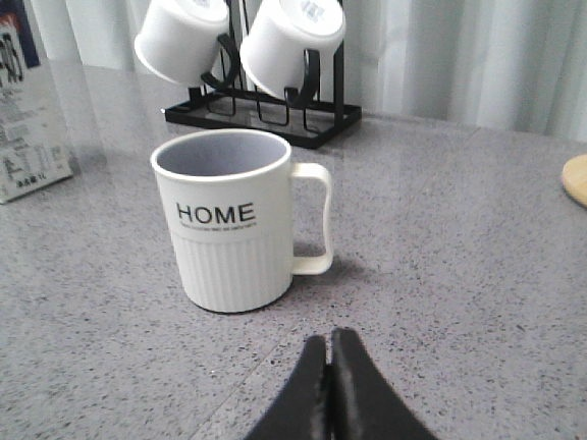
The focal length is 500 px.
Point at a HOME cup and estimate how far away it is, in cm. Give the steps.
Pixel: (296, 35)
Opposite edges: (254, 22), (327, 60)
Size in the image = sqrt((327 - 254)**2 + (60 - 22)**2) = 82 px
Real size ~ 8.0 cm
Distance = focal length * real size / size in the image = 500 * 8.0 / 82 = 48.8 cm
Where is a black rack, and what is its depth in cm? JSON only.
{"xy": [304, 129], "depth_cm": 61.7}
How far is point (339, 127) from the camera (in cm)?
60.5
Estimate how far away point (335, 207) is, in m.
0.45
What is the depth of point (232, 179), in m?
0.27
